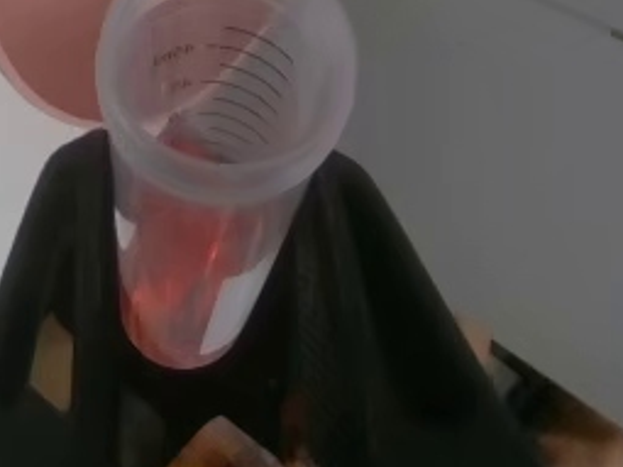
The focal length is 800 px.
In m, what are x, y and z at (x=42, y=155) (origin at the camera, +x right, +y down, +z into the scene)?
(-0.118, -0.035, 0.335)

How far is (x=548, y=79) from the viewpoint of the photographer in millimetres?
445

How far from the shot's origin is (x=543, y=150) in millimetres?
491

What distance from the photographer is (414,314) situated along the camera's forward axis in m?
0.09

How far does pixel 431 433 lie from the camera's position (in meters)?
0.08

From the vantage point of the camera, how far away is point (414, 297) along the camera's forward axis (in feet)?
0.31

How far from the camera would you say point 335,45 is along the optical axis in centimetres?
10.7

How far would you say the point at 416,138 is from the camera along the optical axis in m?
0.57

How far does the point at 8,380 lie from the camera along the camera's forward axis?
8.0 cm

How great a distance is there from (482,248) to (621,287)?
0.11m

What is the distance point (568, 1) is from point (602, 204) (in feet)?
0.46

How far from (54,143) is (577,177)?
301mm

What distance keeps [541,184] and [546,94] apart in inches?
3.08

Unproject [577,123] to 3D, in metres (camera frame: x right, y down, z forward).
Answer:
(0.137, -0.059, 0.457)

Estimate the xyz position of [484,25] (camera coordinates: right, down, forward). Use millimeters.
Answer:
(89, -110, 445)

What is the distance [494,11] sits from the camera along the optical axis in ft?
1.42
